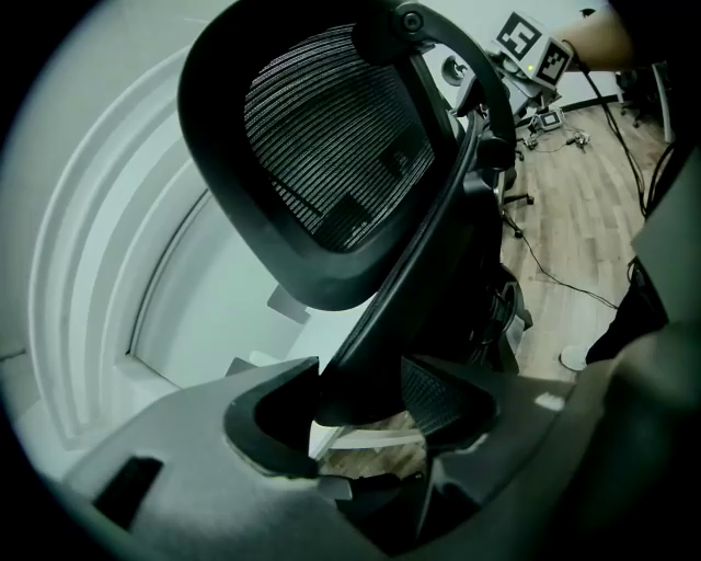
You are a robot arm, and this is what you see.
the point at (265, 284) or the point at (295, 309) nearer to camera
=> Of the point at (265, 284) and the point at (295, 309), the lower depth value goes to the point at (295, 309).
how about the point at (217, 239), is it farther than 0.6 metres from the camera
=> yes
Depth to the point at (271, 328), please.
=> The distance from the camera to the point at (271, 328) is 1.030 metres.
